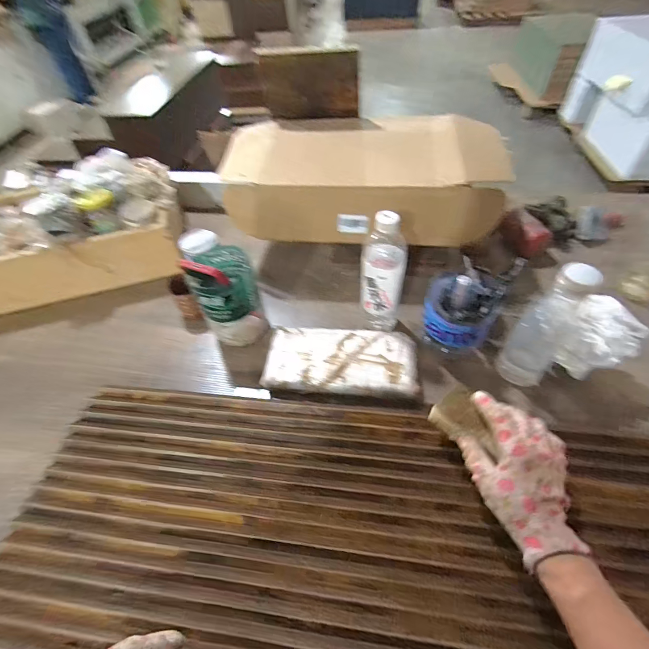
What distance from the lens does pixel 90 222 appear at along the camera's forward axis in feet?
2.170

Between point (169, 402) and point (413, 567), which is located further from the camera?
point (169, 402)

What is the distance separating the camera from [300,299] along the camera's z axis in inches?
26.88

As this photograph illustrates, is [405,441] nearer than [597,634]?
No

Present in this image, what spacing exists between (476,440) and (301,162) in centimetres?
55.2

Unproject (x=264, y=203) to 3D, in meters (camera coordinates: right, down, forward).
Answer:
(-0.110, -0.220, 0.627)

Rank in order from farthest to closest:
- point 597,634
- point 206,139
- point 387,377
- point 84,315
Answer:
point 206,139, point 84,315, point 387,377, point 597,634

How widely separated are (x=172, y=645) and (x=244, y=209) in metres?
0.606

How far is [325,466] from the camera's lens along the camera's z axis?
1.429 ft

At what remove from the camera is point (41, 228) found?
624 mm

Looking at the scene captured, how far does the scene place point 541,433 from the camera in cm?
35.8

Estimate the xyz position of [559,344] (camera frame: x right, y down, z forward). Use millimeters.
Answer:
(341, 29, 498)

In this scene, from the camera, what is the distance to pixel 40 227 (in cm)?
62.3

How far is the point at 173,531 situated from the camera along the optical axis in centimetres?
40.7

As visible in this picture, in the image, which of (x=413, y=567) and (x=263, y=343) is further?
(x=263, y=343)

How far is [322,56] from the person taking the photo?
0.683 meters

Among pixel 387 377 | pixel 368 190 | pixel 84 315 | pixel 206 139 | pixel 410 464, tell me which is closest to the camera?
pixel 410 464

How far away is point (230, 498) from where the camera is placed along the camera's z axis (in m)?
0.426

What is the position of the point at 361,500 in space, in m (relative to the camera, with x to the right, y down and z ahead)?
(0.044, 0.210, 0.411)

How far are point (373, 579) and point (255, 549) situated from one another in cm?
13.4

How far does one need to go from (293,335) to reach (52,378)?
0.511 meters

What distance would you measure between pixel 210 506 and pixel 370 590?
0.205 metres

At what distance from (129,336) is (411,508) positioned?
57.2cm
